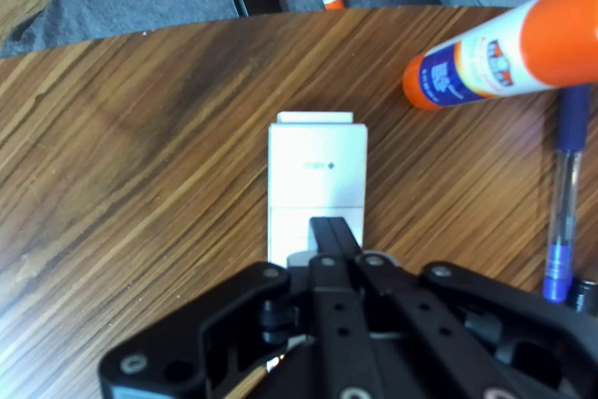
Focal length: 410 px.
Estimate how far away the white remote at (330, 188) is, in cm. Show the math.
Real span ≈ 4.3 cm
Endpoints: (267, 188), (365, 189)
Span in pixels = sqrt((365 - 267)^2 + (189 - 188)^2) = 98 px
Depth = focal length * real span / span in pixels = 410 * 4.3 / 98 = 18.0 cm
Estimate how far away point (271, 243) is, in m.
0.186
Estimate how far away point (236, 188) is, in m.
0.195
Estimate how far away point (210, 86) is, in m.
0.187
